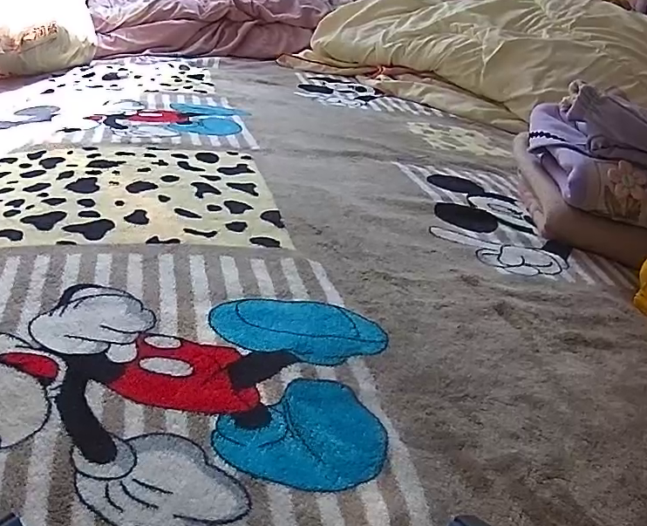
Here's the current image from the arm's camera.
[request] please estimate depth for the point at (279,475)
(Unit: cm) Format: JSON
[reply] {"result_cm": 30.5}
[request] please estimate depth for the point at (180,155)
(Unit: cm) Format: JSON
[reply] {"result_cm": 71.4}
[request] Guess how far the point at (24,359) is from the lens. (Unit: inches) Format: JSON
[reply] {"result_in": 13.7}
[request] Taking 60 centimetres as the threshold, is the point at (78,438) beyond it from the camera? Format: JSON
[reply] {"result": false}
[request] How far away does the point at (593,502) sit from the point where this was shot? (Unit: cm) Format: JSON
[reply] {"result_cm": 32.1}
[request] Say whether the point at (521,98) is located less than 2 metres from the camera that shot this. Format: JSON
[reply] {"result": true}
